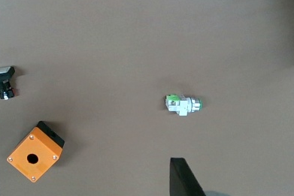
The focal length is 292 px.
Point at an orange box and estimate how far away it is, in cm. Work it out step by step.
Location: (36, 151)
Endpoints: (20, 171), (55, 134)
Apparent span = √((55 − 20)² + (171 − 134)²) = 51 px
True span ≈ 9.4 cm
Distance from the camera = focal length × true span / apparent span = 292 × 9.4 / 51 = 53.8 cm
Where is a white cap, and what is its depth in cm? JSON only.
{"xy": [0, 80], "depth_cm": 55.1}
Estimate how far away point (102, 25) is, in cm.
55.5
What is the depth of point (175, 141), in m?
0.595
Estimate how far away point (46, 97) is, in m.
0.589
